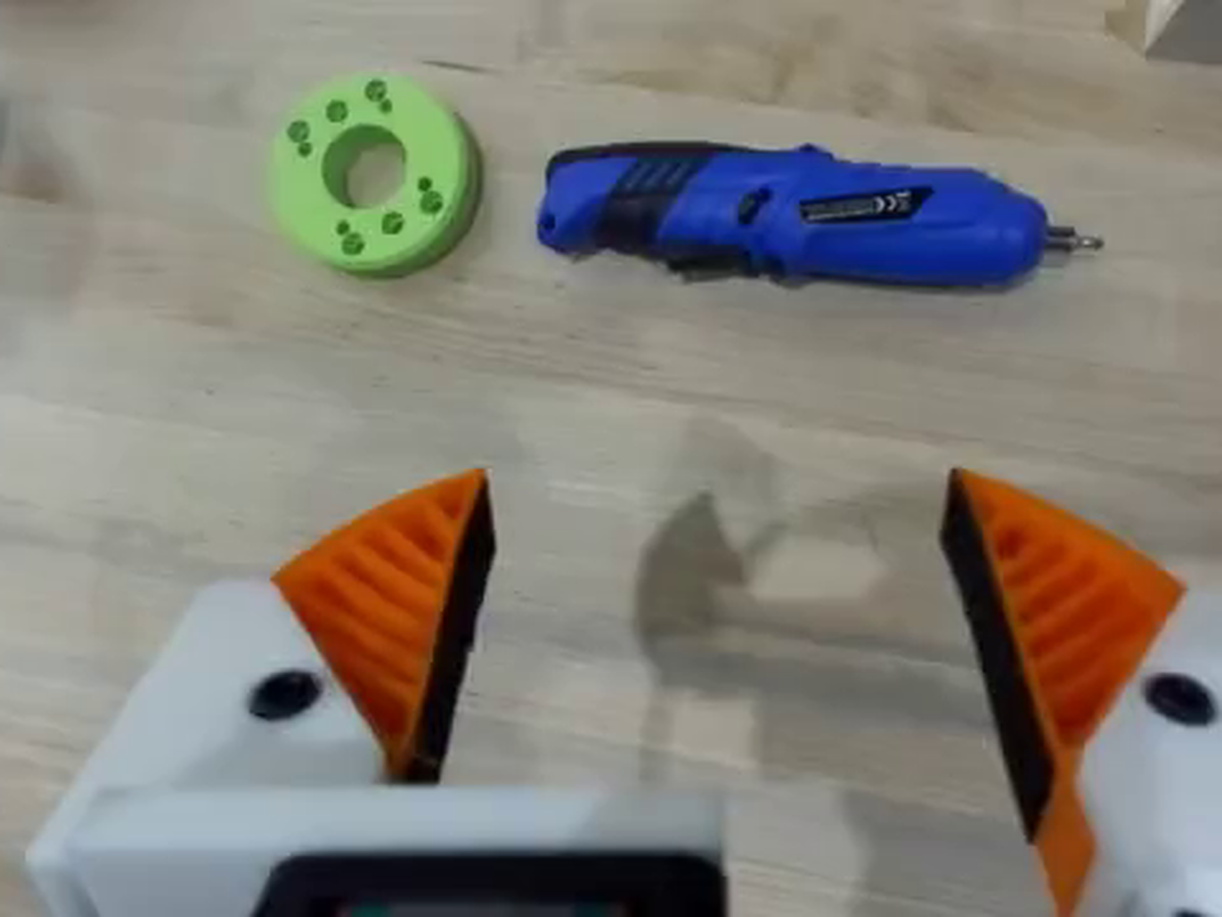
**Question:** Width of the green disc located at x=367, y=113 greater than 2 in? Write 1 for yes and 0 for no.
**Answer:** 1

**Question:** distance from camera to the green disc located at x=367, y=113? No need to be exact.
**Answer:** About 16 in

